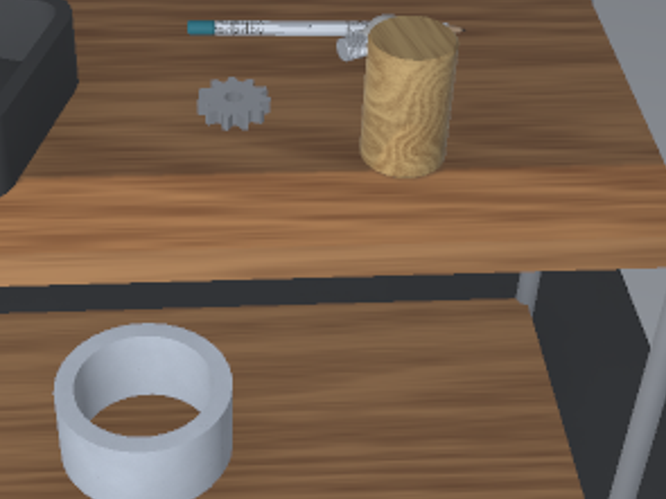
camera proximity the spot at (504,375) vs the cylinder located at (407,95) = the cylinder located at (407,95)
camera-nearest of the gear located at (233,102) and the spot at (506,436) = the gear located at (233,102)
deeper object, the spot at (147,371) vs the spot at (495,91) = the spot at (147,371)
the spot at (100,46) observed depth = 26.5 in
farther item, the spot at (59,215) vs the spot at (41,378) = the spot at (41,378)
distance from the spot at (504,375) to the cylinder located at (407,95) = 11.9 in
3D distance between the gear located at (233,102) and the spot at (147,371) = 8.8 in
